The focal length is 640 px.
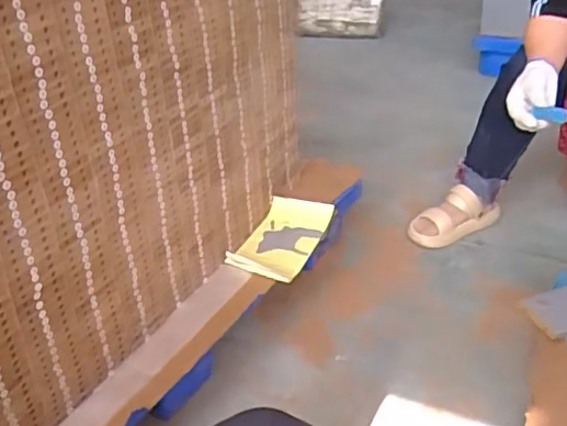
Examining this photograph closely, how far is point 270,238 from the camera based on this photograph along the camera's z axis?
118.8 cm

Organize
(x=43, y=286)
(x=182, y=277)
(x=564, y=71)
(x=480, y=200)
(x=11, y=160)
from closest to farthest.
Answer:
1. (x=11, y=160)
2. (x=43, y=286)
3. (x=182, y=277)
4. (x=564, y=71)
5. (x=480, y=200)

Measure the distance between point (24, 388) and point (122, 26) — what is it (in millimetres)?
450

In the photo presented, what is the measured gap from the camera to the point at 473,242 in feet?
4.52

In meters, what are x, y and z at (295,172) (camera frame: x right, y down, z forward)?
(0.025, -0.083, 1.341)

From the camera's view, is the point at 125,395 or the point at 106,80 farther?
the point at 125,395

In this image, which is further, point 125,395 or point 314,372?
point 314,372

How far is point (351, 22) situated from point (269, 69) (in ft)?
4.71

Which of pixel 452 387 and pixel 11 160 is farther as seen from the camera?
pixel 452 387

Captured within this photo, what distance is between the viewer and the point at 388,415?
1014 millimetres

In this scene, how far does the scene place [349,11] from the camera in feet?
7.91

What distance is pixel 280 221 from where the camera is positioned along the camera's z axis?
4.020 ft

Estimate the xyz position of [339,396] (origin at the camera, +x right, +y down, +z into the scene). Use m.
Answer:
(0.094, 0.310, 1.066)

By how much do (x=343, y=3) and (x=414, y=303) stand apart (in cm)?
149.2

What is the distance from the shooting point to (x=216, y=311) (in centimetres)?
102.2

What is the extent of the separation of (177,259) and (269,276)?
0.17 m

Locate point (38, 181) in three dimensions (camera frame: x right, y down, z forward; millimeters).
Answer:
(-274, -35, 717)

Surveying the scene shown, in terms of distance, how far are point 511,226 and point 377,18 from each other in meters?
1.20

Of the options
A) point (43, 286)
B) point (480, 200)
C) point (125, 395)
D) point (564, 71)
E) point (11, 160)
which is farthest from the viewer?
point (480, 200)

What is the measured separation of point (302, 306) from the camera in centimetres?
127.0

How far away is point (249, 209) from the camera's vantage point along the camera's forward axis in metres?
1.19

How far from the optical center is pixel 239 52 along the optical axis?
40.56 inches

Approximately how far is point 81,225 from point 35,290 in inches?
3.85
